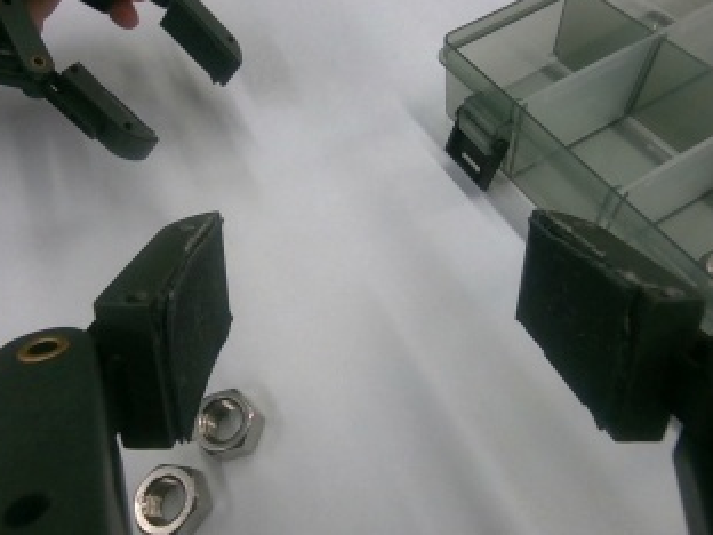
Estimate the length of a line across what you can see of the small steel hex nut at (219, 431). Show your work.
Actual span ≈ 2.0 cm
Opposite edges: (203, 448), (249, 403)
Span in the image = sqrt((249 - 203)^2 + (448 - 403)^2) = 64 px
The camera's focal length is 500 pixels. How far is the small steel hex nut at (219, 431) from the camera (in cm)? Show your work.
Distance from the camera = focal length * actual span / span in the image = 500 * 2.0 / 64 = 15.6 cm
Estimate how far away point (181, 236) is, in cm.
9.1
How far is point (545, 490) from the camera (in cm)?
15.1
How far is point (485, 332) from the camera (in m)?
0.18
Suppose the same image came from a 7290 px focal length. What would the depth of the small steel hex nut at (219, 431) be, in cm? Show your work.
Distance from the camera = focal length * actual span / span in the image = 7290 * 2.0 / 64 = 227.8 cm
